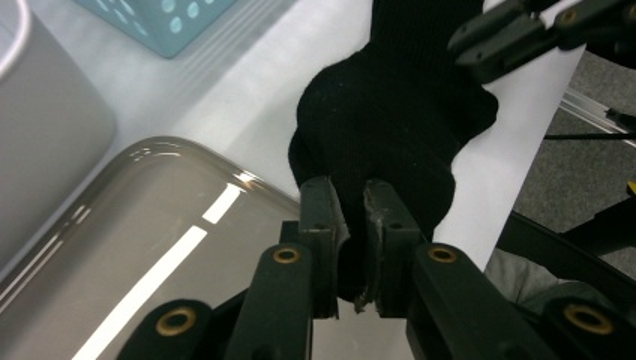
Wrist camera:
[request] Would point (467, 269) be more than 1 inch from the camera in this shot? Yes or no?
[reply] yes
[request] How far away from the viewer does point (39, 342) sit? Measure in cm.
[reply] 15 centimeters
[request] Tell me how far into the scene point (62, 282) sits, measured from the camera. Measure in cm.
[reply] 16 centimeters
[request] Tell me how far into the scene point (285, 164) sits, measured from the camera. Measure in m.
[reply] 0.19 meters
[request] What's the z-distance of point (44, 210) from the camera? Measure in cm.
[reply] 16 centimeters
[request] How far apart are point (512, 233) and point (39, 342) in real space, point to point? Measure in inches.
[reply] 16 inches
